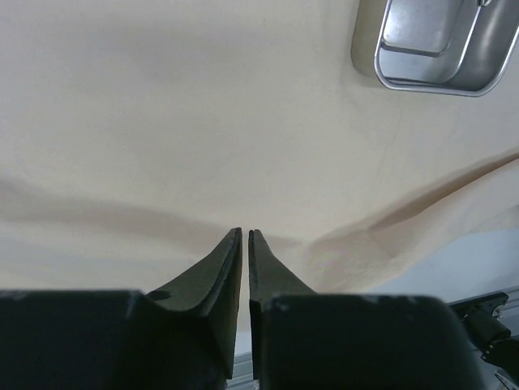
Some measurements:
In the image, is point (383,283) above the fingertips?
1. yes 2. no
2. no
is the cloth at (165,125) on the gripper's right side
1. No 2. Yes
1. No
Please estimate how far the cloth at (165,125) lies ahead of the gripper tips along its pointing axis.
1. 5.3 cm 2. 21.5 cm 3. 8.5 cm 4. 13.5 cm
4. 13.5 cm
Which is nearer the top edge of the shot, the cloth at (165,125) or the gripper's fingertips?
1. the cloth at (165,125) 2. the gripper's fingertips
1. the cloth at (165,125)
